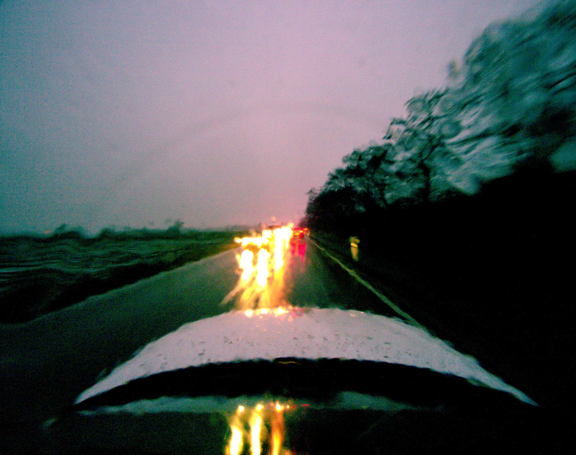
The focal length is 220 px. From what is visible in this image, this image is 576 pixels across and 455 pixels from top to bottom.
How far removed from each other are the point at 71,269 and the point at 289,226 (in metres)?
18.1

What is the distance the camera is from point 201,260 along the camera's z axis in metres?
12.6

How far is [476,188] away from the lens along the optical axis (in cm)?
983

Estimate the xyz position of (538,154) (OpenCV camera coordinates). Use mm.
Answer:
(9545, -2732, 8359)

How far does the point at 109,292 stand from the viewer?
613 cm

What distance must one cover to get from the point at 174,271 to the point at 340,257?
804 centimetres

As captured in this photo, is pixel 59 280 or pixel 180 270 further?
pixel 59 280

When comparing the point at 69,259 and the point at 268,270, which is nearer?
the point at 268,270

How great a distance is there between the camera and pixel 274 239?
36917 millimetres

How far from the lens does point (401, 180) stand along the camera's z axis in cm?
1998

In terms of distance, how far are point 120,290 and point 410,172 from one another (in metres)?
15.7

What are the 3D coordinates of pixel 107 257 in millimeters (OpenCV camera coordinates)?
(-18899, 3182, 22005)

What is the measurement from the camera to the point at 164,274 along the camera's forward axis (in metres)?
8.09

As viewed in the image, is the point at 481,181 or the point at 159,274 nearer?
the point at 159,274

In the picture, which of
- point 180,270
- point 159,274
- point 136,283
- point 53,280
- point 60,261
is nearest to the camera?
point 136,283

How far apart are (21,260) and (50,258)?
2.24 metres

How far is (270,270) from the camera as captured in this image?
7465mm

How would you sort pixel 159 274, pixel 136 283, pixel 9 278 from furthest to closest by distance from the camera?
pixel 9 278 > pixel 159 274 > pixel 136 283

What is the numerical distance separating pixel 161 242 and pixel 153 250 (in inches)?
918

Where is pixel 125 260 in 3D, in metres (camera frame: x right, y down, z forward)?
(-14.52, 2.99, 18.82)

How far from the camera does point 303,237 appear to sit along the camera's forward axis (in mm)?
24060

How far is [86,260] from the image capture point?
826 inches

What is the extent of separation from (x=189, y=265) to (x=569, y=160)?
16094 mm
